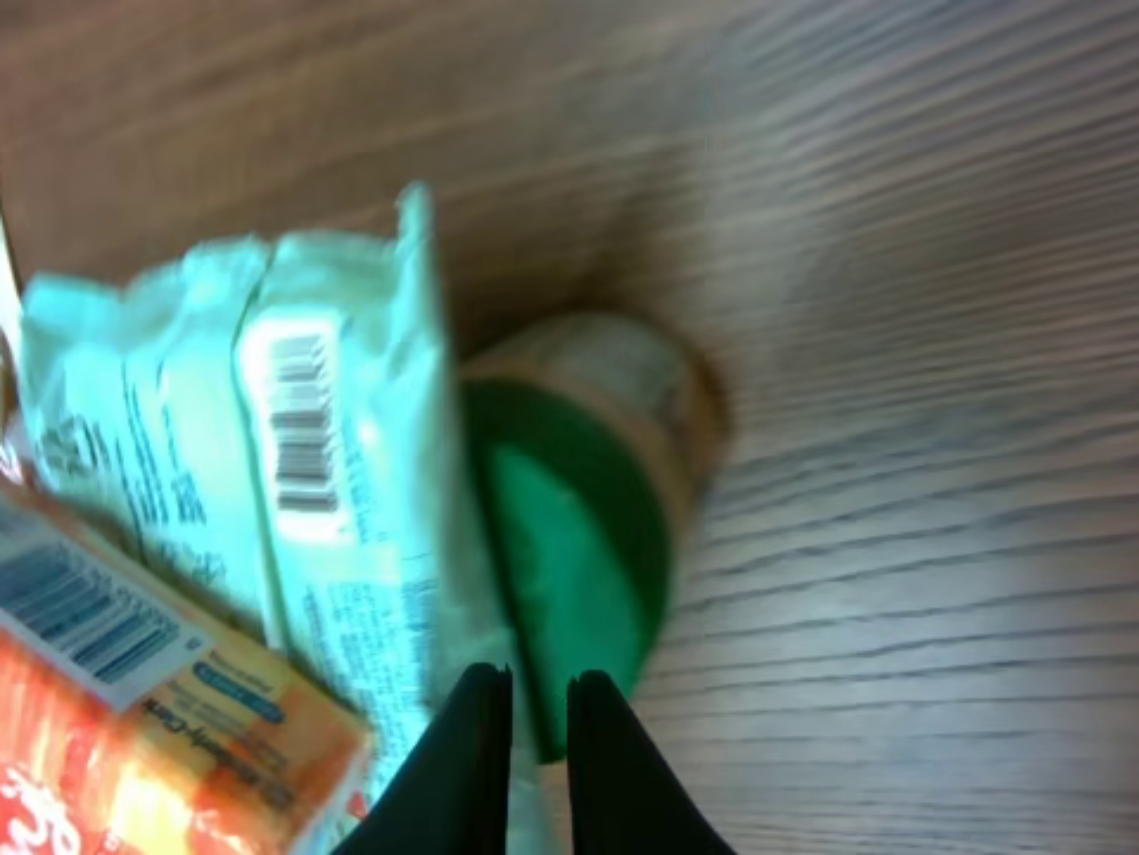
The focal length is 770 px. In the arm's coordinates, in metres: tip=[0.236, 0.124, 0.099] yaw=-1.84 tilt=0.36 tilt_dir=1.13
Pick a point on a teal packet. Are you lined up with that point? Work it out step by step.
Teal packet: pixel (238, 400)
Where the gripper would land: (600, 605)
Error right in the picture ≈ -0.047 m
Error up in the picture ≈ 0.032 m
Picture right, in the arm's axes = (cos(yaw), sin(yaw)) = (cos(-1.84), sin(-1.84)) = (-0.266, -0.964)
Picture up, in the arm's axes = (-sin(yaw), cos(yaw)) = (0.964, -0.266)
Move = error right × picture right + error up × picture up = -0.047 × (-0.266, -0.964) + 0.032 × (0.964, -0.266) = (0.043, 0.037) m
Goal = tip + move = (0.236, 0.124) + (0.043, 0.037) = (0.279, 0.161) m
Length of the move = √(0.043² + 0.037²) = 0.057 m
Lined up (within 0.02 m)? 0.057 ≥ 0.02, so no
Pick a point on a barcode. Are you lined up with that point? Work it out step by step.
Barcode: pixel (86, 616)
Where the gripper would land: (600, 605)
Error right in the picture ≈ -0.065 m
Error up in the picture ≈ 0.003 m
Picture right, in the arm's axes = (cos(yaw), sin(yaw)) = (cos(-1.84), sin(-1.84)) = (-0.266, -0.964)
Picture up, in the arm's axes = (-sin(yaw), cos(yaw)) = (0.964, -0.266)
Move = error right × picture right + error up × picture up = -0.065 × (-0.266, -0.964) + 0.003 × (0.964, -0.266) = (0.020, 0.062) m
Goal = tip + move = (0.236, 0.124) + (0.020, 0.062) = (0.256, 0.186) m
Length of the move = √(0.020² + 0.062²) = 0.065 m
Lined up (within 0.02 m)? 0.065 ≥ 0.02, so no
